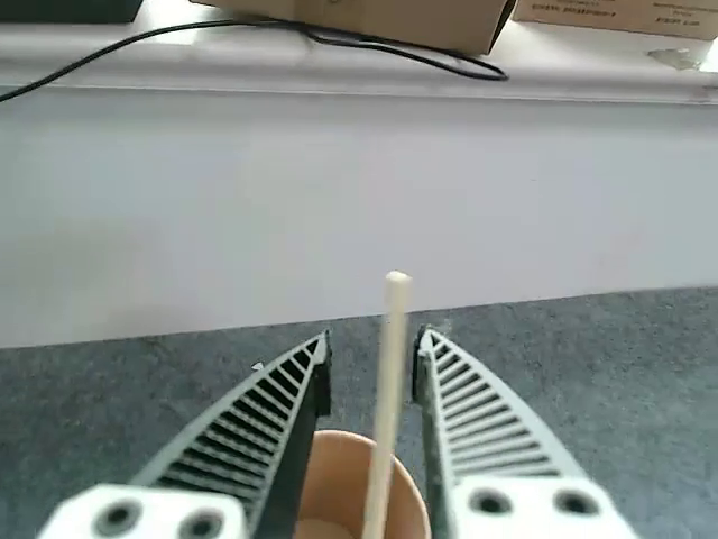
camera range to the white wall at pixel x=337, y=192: 0.423 metres
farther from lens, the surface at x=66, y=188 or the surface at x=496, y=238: the surface at x=496, y=238
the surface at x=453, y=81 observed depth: 0.358 metres
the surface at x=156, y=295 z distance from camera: 0.454 metres
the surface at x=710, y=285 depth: 0.652 metres
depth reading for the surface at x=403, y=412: 0.458 metres
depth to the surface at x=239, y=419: 0.099 metres
